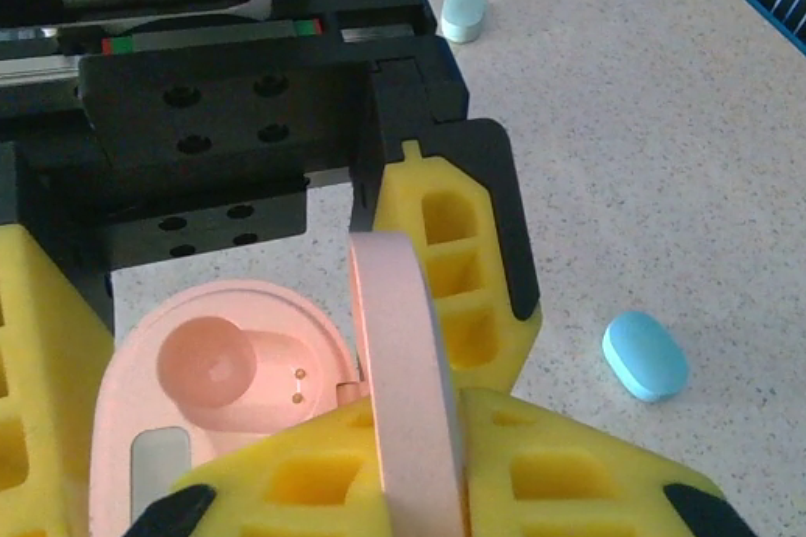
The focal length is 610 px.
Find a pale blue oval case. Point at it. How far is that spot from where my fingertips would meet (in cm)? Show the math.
Where the fingertips would meet: pixel (436, 419), depth ≈ 9.3 cm
Pale blue oval case: pixel (644, 354), depth ≈ 39.2 cm
Forward = object depth − fingertip depth = 39.2 − 9.3 = 29.9 cm
Right of the fingertips ≈ 13.9 cm
Down from the fingertips ≈ 6.9 cm
Straight-line distance = √(forward² + right² + down²) = √(29.9² + 13.9² + 6.9²) = 33.7 cm
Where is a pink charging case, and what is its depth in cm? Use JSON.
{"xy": [235, 361], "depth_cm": 9.8}
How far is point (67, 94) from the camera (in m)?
0.111
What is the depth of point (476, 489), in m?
0.062
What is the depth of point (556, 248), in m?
0.467
